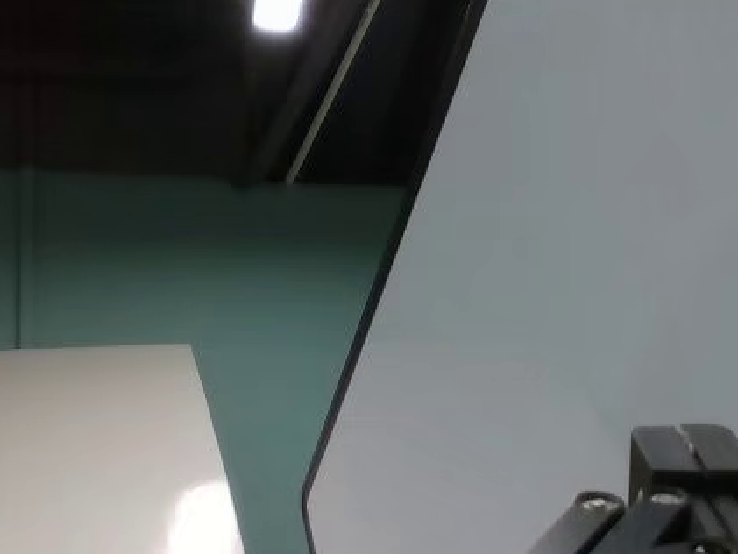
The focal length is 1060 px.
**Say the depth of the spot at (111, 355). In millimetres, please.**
Maybe 1833 millimetres.

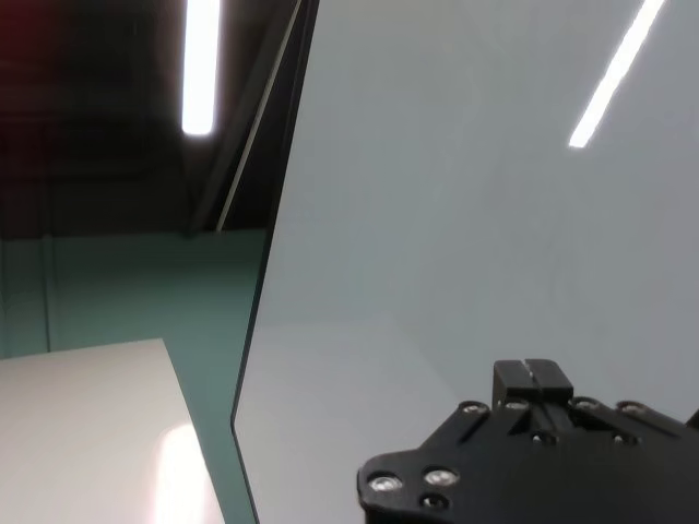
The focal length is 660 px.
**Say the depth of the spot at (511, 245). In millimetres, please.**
Maybe 345 millimetres.

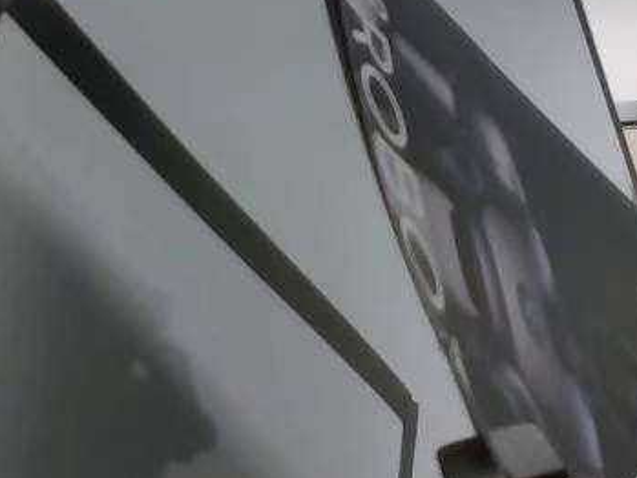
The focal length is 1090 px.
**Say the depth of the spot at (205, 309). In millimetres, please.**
Maybe 340 millimetres.

